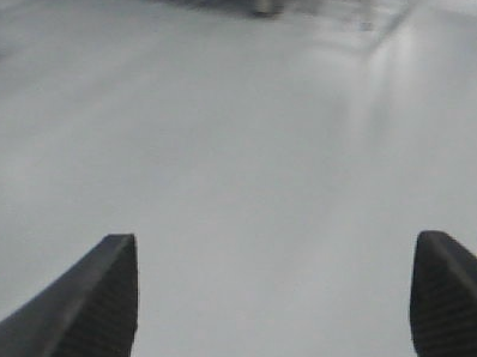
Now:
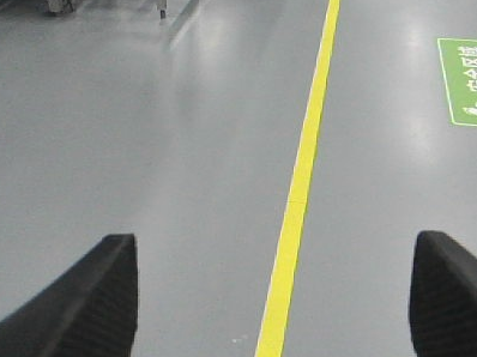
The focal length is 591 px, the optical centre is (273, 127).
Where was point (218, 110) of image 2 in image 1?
[412, 142]
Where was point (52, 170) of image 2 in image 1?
[238, 175]
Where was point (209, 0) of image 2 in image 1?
[418, 17]
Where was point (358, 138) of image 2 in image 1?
out of view
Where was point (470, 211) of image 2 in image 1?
out of view
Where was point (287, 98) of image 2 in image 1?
out of view
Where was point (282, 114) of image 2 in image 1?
out of view
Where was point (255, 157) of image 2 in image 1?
[448, 205]
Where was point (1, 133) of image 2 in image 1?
[198, 127]
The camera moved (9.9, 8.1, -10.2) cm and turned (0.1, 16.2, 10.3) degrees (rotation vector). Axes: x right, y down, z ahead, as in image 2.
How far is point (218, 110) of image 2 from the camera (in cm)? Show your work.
In image 1: (412, 142)
Lens distortion: small
With the camera's turn undone = (412, 142) rotated by (-0.1, -16.2, -10.3) degrees = (244, 133)
Parallax in x = 244 - 218 = 26 px
Pixels from centre = 244 - 273 = -29 px
Depth = (focal length · move right - pixels from centre · move ahead) / parallax = (591 · 9.9 - (-29) · (-10.2)) / 26 = (5850.9 - 295.8) / 26 = 5555.1 / 26 = 213.7 cm
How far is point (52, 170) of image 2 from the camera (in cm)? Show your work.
In image 1: (238, 175)
Lens distortion: small
With the camera's turn undone = (238, 175) rotated by (-0.1, -16.2, -10.3) degrees = (74, 200)
Parallax in y = 200 - 170 = 30 px
Pixels from centre = 200 - 127 = 73 px
Depth = (focal length · move down - pixels from centre · move ahead) / parallax = (591 · 8.1 - 73 · (-10.2)) / 30 = (4787.1 - (-744.6)) / 30 = 5531.7 / 30 = 184.4 cm
